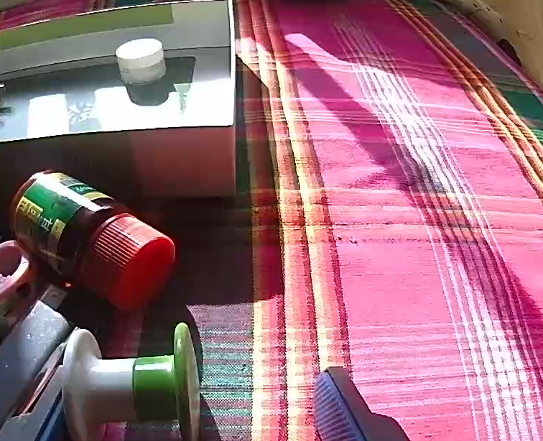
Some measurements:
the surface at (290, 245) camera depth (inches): 6.4
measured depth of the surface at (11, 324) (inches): 4.8
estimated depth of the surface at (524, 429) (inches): 4.5
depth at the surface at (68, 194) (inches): 5.3
